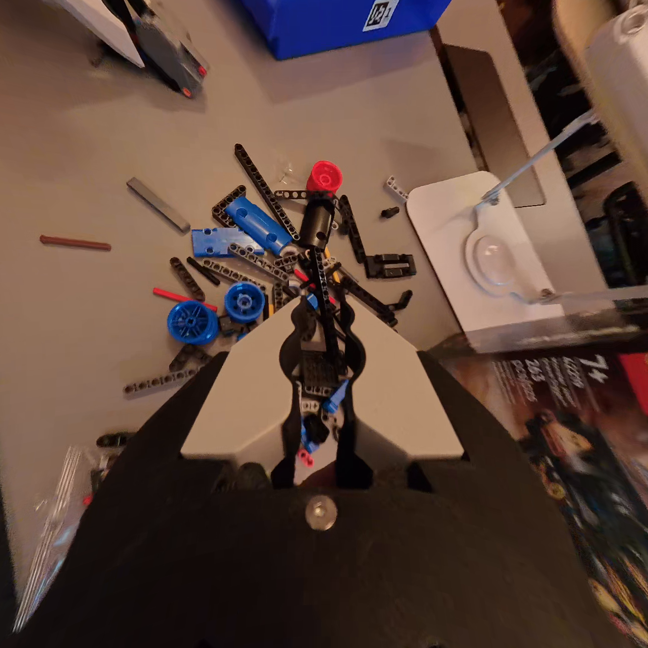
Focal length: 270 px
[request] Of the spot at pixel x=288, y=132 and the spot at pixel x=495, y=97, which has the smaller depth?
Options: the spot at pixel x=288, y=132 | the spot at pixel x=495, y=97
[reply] the spot at pixel x=288, y=132
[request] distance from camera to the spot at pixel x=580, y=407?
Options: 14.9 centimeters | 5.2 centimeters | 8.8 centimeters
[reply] 14.9 centimeters
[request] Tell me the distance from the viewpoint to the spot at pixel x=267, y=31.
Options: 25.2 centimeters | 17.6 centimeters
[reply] 25.2 centimeters
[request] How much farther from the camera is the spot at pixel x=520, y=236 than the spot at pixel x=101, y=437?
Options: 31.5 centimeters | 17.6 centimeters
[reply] 17.6 centimeters
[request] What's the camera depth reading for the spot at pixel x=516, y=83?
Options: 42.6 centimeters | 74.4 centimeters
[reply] 42.6 centimeters
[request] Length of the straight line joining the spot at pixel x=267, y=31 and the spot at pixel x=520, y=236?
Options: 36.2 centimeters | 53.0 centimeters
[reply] 36.2 centimeters
